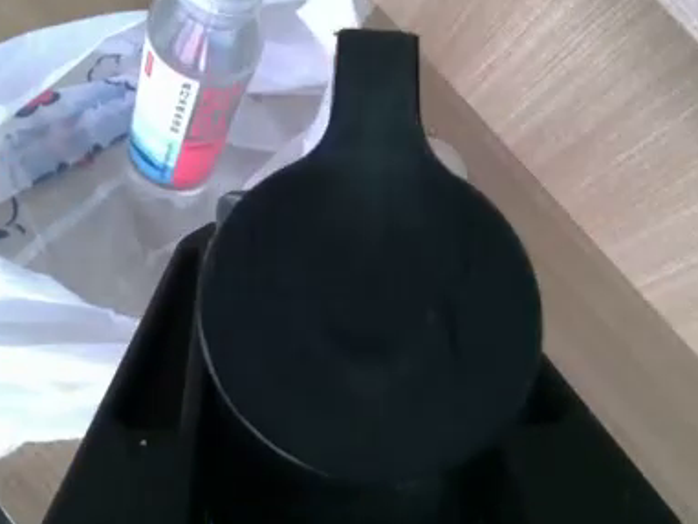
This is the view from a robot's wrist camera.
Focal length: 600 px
Between the surface at (x=130, y=275) and the surface at (x=66, y=239), how far is it? Round it. The distance of the surface at (x=66, y=239) from the surface at (x=130, y=275) is about 5 cm.
depth from camera for the surface at (x=130, y=275)
Round it. The estimated depth of the surface at (x=130, y=275) from the camera is 37 cm.
I need to know if the surface at (x=96, y=248) is closer than 20 cm to the camera. True or false? False.
Does the gap between the lens and the surface at (x=11, y=411) exceed 10 cm? True or false? True.
Where along the depth axis is the surface at (x=66, y=239), counting from the camera? Round it. The distance from the camera to the surface at (x=66, y=239) is 36 cm.
For the log: distance between the surface at (x=88, y=218) and the surface at (x=96, y=248)? Round it. The segment joining the surface at (x=88, y=218) and the surface at (x=96, y=248) has a length of 2 cm.
What's the depth to the surface at (x=35, y=242)? Round it. The camera is separated from the surface at (x=35, y=242) by 35 cm.
